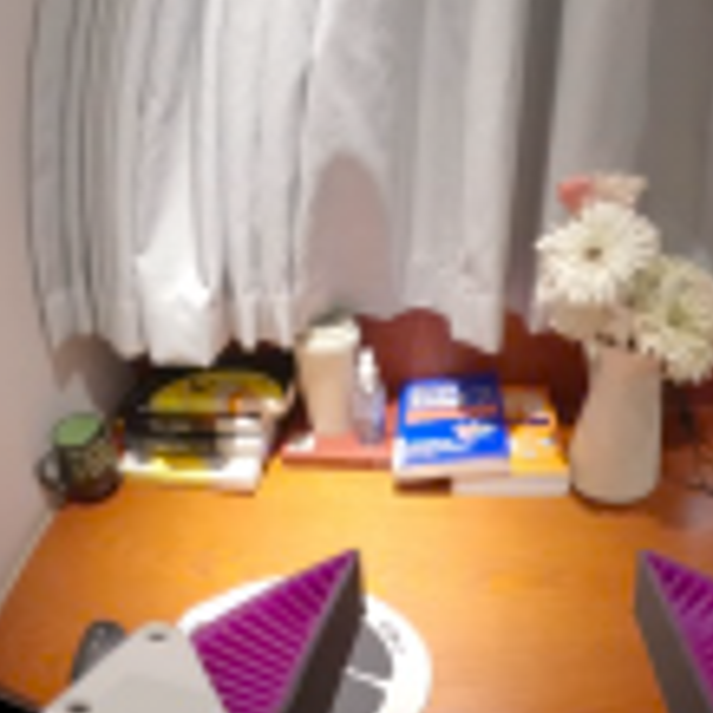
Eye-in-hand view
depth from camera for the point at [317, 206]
25.1 inches
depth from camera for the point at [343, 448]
30.9 inches
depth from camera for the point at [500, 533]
25.3 inches
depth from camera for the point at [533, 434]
29.4 inches
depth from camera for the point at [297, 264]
26.2 inches
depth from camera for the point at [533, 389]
33.5 inches
